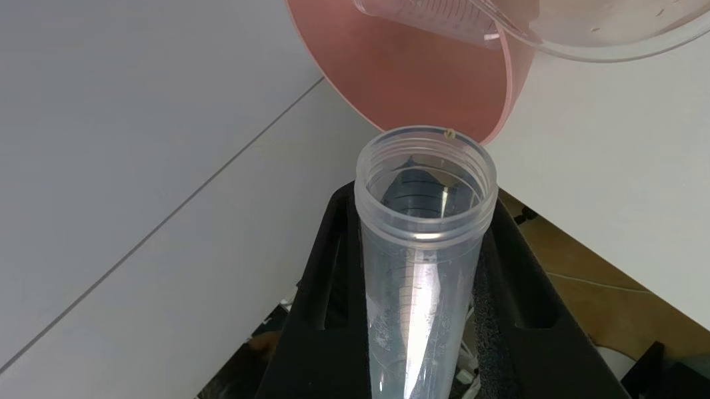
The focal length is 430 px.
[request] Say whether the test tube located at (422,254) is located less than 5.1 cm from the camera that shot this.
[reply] No
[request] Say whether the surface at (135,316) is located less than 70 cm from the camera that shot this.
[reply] Yes
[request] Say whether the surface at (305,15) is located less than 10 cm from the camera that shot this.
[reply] No
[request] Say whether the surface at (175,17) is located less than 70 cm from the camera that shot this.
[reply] Yes
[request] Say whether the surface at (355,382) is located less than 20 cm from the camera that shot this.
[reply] Yes
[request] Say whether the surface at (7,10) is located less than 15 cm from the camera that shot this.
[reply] No
